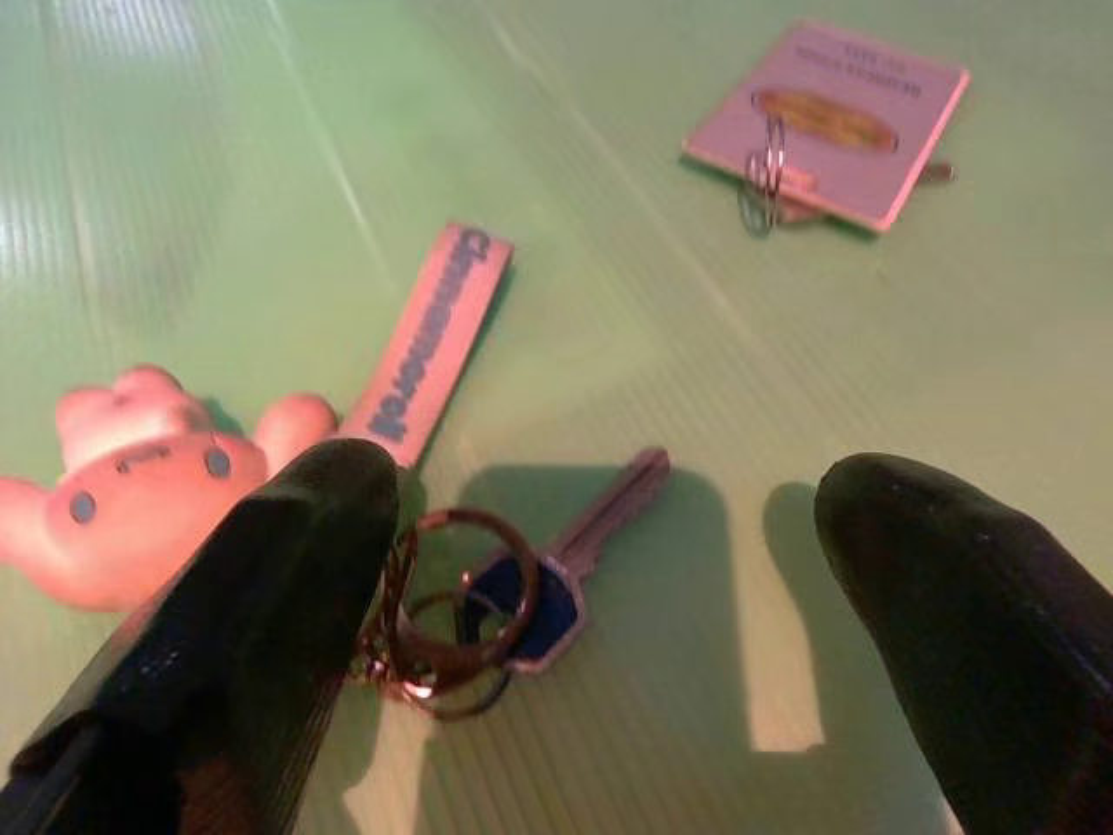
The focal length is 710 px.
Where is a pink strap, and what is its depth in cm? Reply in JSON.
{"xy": [395, 413], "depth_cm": 12.9}
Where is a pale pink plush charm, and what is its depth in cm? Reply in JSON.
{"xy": [152, 479], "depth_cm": 11.0}
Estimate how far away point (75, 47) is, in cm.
21.1
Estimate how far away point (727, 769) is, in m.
0.109
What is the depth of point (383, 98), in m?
0.200
